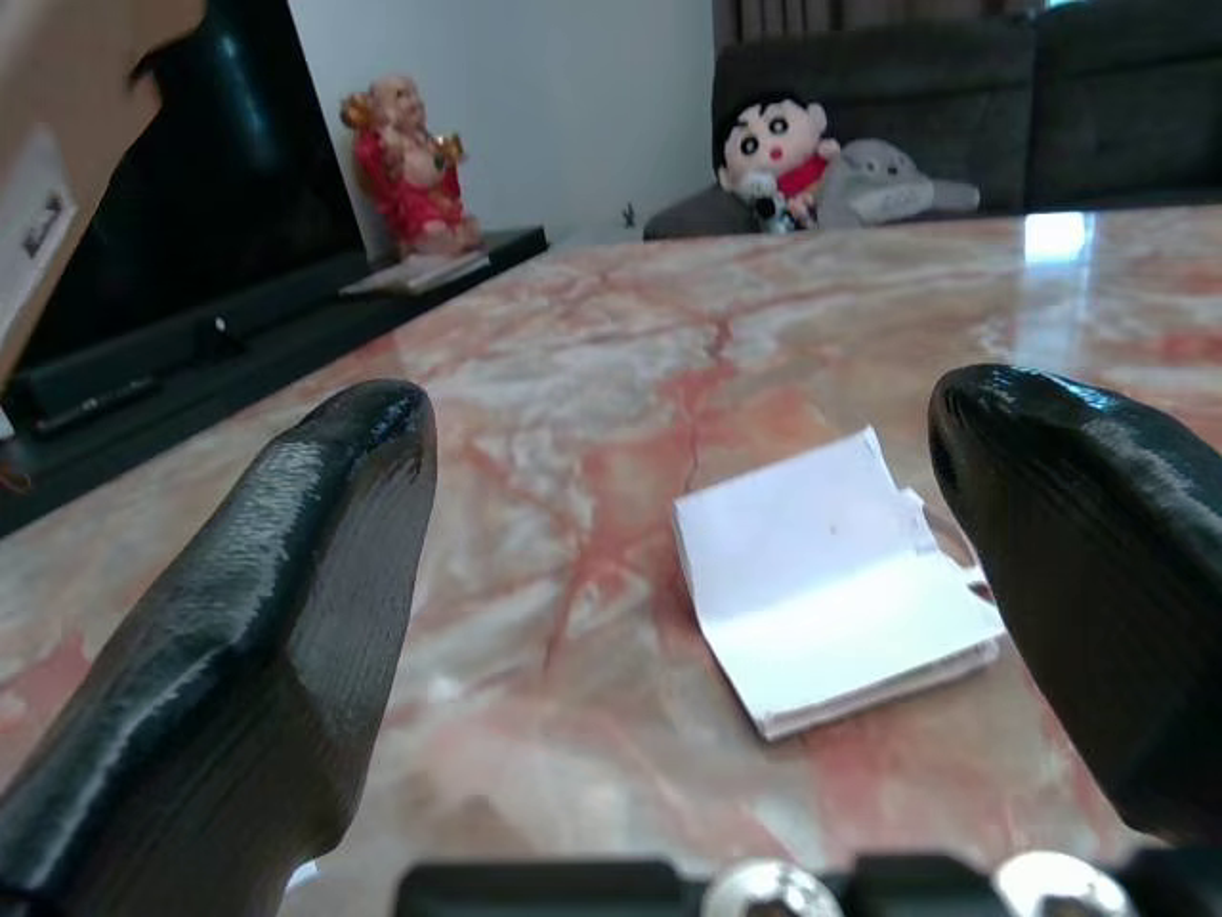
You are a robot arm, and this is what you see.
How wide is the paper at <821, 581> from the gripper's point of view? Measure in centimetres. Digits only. 9.2
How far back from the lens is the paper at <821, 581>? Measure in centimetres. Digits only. 27.6
